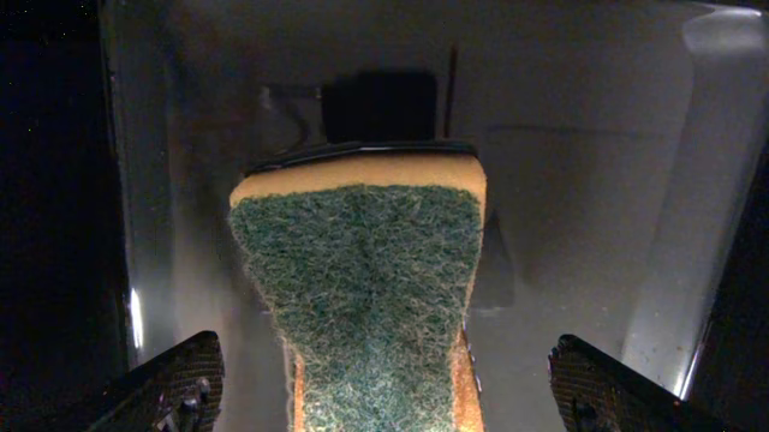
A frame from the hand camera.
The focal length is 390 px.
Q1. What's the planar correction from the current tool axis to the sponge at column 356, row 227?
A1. 0.005m left; 0.038m up

